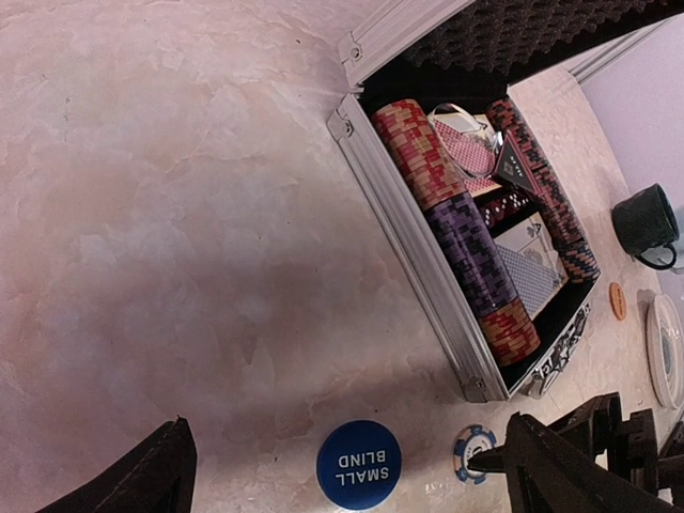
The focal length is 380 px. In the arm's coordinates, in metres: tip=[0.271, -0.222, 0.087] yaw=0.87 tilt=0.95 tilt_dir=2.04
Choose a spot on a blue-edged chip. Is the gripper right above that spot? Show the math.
Blue-edged chip: at (473, 440)
Spot straight below the gripper: (263, 427)
Gap right in the image ≈ 0.136 m
Gap up in the image ≈ -0.017 m
Image right, in the arm's axes = (cos(yaw), sin(yaw)) = (cos(0.87), sin(0.87)) = (0.645, 0.764)
Image up, in the arm's axes = (-sin(yaw), cos(yaw)) = (-0.764, 0.645)
Move = gap right × image right + gap up × image up = 0.136 × (0.645, 0.764) + (-0.017) × (-0.764, 0.645) = (0.101, 0.093) m
Target = tip + move = (0.271, -0.222) + (0.101, 0.093) = (0.372, -0.129) m
Distance to move = √(0.101² + 0.093²) = 0.137 m
Lined up (within 0.02 m)? 0.137 ≥ 0.02, so no
